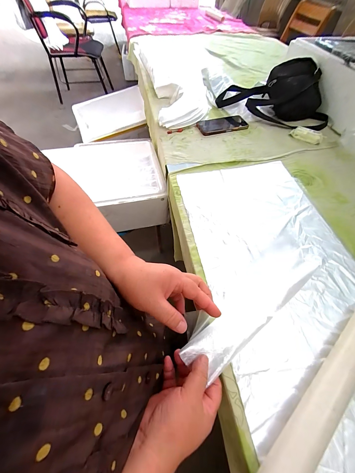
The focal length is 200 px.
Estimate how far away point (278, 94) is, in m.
0.646
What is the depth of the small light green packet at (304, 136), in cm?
64.7
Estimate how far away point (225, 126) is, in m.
0.696
